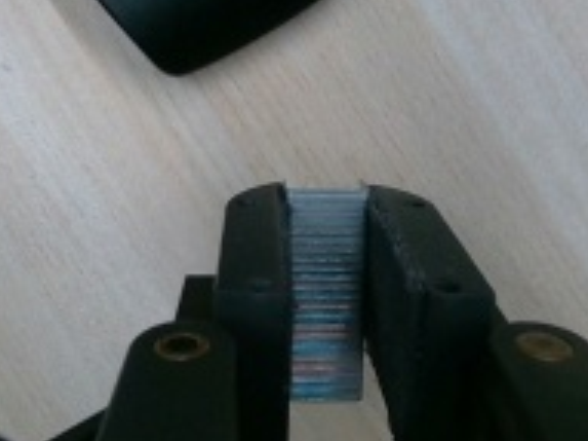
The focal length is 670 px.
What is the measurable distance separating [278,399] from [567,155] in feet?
0.279

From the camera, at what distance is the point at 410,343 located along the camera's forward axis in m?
0.077

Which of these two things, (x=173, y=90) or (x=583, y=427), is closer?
(x=583, y=427)

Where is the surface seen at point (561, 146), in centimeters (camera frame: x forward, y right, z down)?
(13.2, 5.2, -1.5)

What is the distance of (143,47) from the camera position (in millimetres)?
117

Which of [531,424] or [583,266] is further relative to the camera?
[583,266]

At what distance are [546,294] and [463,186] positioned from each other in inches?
1.07

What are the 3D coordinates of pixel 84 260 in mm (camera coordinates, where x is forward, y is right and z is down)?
(130, -41, 8)

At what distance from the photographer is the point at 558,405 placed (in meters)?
0.063

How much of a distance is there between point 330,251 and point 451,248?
0.070 ft

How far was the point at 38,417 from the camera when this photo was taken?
132 mm

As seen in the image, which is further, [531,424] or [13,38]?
[13,38]

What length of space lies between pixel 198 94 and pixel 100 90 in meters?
0.019

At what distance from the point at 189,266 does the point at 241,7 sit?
5.0 centimetres

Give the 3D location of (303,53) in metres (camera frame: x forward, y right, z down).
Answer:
(0.129, 0.002, -0.032)

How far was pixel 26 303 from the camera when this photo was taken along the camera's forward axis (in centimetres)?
13.0

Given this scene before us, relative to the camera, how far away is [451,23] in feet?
0.425

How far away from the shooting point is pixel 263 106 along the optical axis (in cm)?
12.9

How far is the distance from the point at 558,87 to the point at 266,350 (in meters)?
0.088

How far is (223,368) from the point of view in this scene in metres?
0.068

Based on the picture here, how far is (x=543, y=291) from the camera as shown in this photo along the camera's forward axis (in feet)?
0.441
